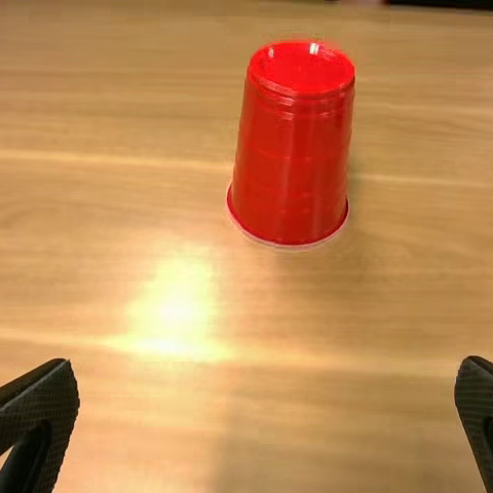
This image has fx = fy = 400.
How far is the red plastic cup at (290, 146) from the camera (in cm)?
26.3
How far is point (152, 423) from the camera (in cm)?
21.9
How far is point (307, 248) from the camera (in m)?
0.29
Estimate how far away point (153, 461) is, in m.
0.21
